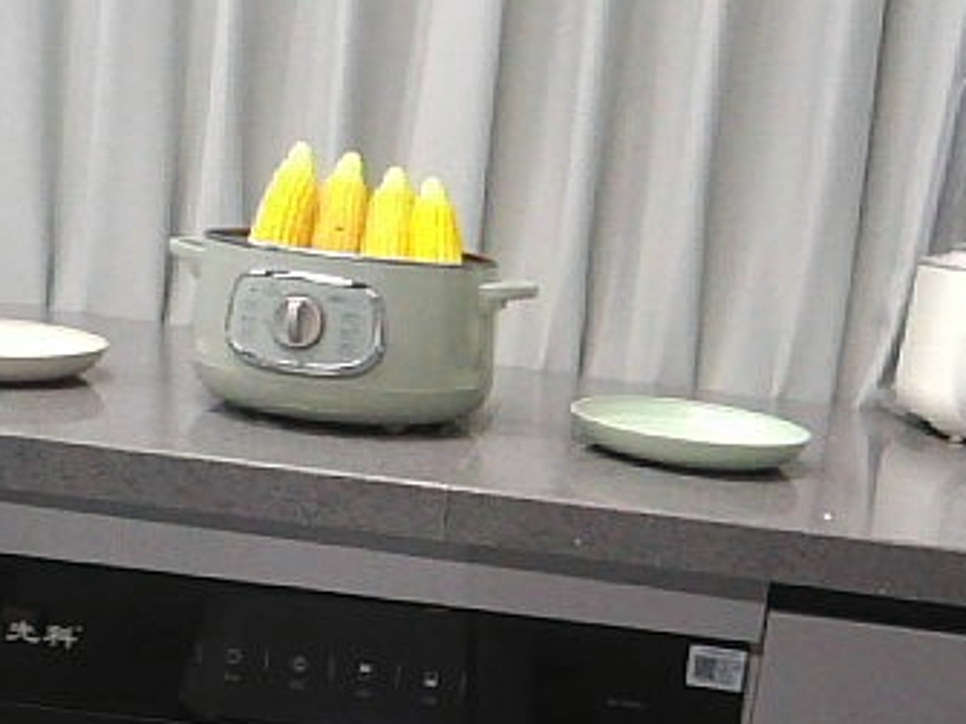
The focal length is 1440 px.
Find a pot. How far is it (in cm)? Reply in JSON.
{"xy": [321, 336], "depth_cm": 105.5}
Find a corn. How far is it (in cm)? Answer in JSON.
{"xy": [390, 206], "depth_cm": 123.9}
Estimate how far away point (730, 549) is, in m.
0.97
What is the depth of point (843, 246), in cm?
154.1
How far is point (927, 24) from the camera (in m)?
1.50
